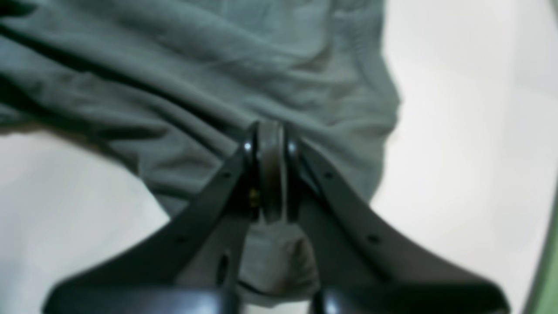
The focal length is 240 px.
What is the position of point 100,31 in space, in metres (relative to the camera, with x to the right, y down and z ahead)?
(-0.117, -0.082, 0.154)

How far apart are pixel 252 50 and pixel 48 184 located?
155 millimetres

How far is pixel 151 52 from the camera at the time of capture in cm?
16.2

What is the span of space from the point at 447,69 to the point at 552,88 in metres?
0.152

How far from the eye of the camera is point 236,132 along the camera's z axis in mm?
166

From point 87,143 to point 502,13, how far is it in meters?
0.424

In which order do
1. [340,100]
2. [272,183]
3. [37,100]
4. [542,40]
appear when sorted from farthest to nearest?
[542,40] > [340,100] > [37,100] > [272,183]

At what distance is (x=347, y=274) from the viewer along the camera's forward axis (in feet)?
0.206

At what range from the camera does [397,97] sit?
0.205 metres

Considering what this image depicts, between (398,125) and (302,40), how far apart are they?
4.24 inches

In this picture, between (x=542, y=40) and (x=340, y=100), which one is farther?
(x=542, y=40)

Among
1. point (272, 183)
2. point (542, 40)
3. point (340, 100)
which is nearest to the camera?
point (272, 183)

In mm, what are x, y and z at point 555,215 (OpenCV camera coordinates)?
(279, 59, 235)

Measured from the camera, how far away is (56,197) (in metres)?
0.143

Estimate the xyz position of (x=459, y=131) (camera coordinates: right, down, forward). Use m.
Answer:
(0.170, -0.024, 0.224)

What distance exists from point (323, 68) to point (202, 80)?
0.093 meters

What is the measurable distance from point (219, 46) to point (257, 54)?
0.027 m

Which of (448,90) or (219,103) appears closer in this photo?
(219,103)

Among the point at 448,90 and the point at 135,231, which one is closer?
the point at 135,231

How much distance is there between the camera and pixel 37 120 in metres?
0.141

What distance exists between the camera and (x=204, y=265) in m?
0.057

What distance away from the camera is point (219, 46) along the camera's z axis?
16.7 centimetres

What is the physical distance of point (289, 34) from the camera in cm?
18.6
